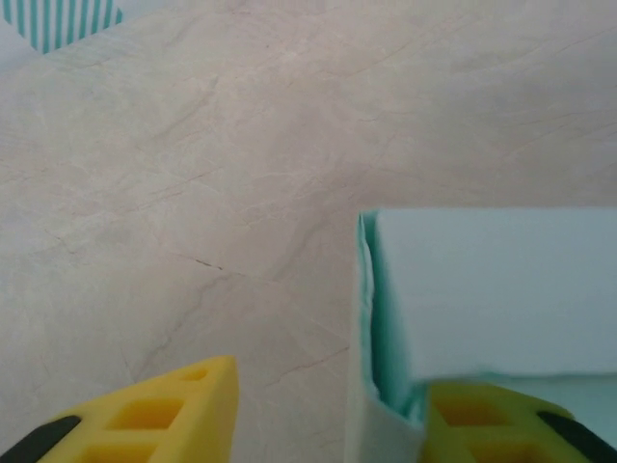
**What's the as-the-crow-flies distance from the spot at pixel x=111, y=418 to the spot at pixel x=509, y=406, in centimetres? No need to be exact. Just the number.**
7

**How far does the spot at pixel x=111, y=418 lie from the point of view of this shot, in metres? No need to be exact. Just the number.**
0.06

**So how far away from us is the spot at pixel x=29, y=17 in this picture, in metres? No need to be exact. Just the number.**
0.32

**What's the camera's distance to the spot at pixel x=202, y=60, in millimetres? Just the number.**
279

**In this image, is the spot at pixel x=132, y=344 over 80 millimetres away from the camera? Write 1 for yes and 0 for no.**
1

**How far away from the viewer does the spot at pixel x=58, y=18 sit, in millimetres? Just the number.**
324

